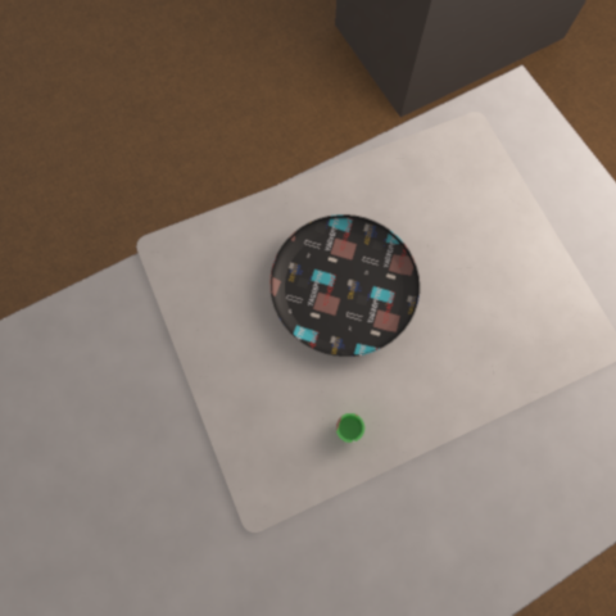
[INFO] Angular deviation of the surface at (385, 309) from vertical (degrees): 90
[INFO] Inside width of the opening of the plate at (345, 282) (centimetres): 21
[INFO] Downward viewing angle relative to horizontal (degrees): 73
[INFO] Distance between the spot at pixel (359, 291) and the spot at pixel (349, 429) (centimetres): 19
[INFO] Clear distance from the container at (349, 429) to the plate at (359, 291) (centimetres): 7
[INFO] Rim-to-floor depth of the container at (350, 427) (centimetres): 2
